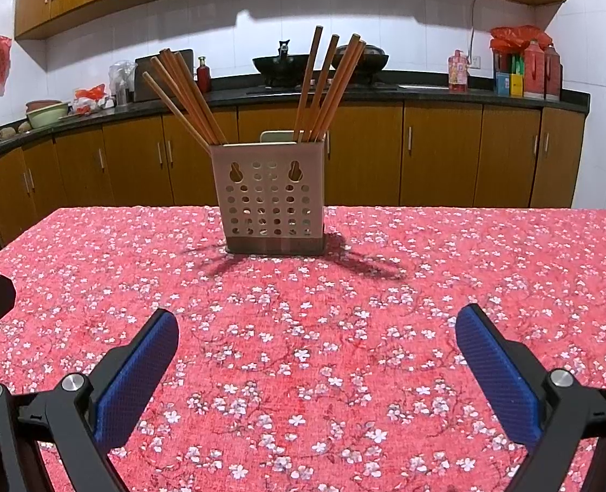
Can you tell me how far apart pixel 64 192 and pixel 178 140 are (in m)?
0.866

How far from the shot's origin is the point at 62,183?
158.2 centimetres

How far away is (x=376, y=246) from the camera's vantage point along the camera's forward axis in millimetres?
432

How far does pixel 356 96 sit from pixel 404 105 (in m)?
0.227

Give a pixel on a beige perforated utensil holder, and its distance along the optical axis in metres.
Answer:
(271, 201), 0.391 metres

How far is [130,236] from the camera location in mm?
481

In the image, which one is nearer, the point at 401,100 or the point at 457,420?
the point at 457,420

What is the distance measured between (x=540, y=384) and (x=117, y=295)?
1.298 feet

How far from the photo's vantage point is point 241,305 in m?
0.335

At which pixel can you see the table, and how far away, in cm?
(508, 274), 35.1 cm

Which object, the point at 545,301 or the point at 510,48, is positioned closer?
the point at 545,301

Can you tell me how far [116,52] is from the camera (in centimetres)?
172.9

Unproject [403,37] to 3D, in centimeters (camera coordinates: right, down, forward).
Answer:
(60.4, -125.0, 167.1)

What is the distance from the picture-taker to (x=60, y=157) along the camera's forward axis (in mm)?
1515

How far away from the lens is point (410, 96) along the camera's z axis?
1.344 metres

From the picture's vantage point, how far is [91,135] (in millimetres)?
1456

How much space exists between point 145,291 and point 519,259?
469mm

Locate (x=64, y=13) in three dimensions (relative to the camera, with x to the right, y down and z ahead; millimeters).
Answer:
(-1510, -1364, 1278)

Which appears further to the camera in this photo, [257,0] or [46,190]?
[257,0]
